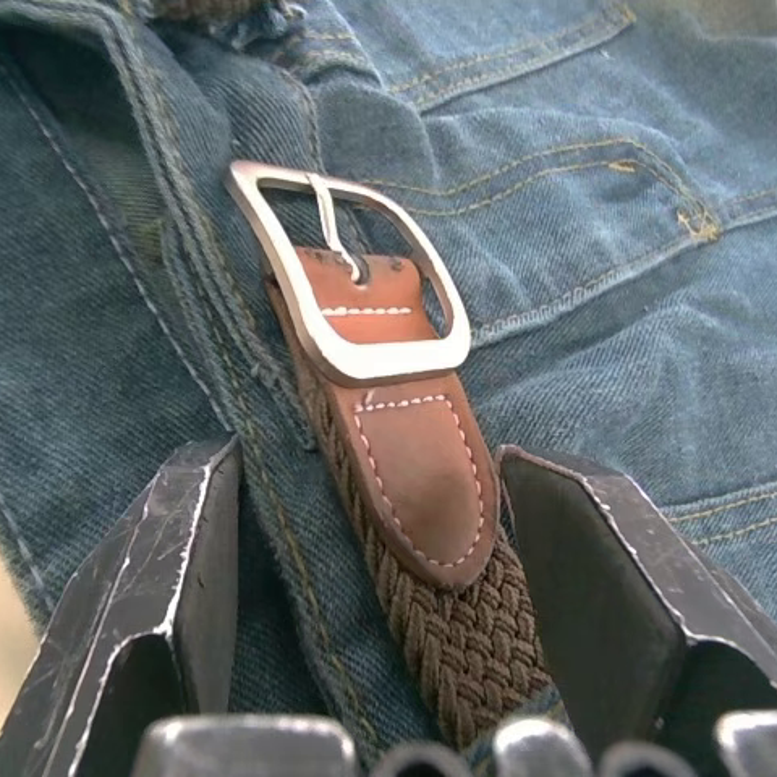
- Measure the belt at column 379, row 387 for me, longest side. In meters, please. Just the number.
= 0.10
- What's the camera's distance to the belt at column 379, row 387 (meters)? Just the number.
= 0.11
